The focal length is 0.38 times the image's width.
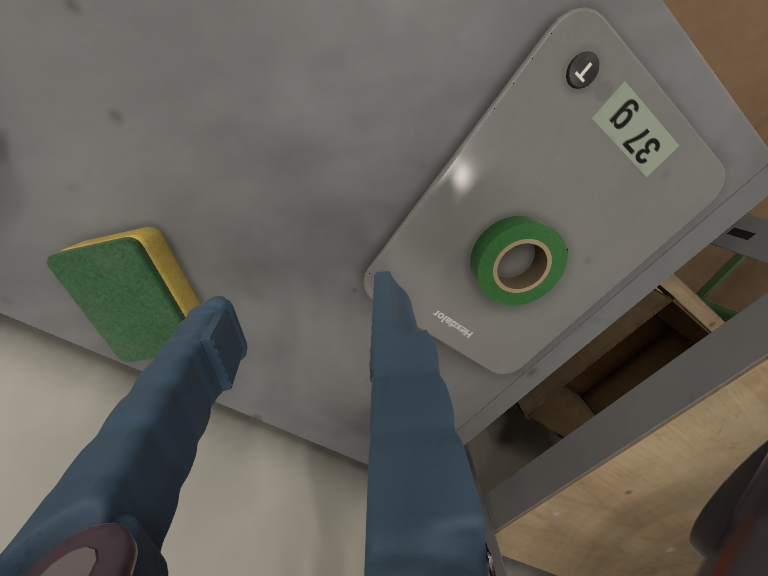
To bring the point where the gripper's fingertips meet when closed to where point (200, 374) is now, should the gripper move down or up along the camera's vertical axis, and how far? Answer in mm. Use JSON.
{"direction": "down", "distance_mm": 31}

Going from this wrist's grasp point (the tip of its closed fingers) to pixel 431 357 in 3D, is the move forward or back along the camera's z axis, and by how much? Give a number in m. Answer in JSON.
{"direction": "back", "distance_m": 0.092}

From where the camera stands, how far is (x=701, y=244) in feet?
0.846

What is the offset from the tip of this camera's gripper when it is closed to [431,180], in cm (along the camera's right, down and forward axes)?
(3.8, -8.4, 3.4)

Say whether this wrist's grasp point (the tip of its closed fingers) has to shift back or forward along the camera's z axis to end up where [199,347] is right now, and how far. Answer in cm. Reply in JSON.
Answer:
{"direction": "back", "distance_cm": 5.1}

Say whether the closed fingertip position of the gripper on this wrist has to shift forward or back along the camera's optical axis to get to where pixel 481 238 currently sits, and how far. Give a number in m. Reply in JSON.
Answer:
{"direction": "forward", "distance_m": 0.031}

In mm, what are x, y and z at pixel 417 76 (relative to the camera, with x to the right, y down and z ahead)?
(21, -132, 198)

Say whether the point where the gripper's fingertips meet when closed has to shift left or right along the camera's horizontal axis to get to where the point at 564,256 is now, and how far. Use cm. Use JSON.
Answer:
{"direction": "right", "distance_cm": 12.8}

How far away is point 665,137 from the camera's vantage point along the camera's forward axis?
0.202m

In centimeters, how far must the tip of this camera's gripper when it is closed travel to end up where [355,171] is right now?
9.5

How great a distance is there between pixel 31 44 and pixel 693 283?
1.885 meters

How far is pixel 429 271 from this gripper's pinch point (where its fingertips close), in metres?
0.064

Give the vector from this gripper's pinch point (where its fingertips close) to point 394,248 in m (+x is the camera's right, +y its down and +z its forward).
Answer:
(0.012, -0.036, 0.037)

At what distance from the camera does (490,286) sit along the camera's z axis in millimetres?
227

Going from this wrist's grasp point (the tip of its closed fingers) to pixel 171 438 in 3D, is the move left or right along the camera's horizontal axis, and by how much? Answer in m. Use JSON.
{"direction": "left", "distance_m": 0.068}

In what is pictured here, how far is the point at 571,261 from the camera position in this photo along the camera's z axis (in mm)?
241

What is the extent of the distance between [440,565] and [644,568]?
590 millimetres

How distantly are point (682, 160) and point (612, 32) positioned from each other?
0.097 m

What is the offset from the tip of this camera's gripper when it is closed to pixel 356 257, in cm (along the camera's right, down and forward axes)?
(-1.8, -3.1, 5.9)

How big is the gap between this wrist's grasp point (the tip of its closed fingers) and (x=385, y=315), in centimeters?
5.9
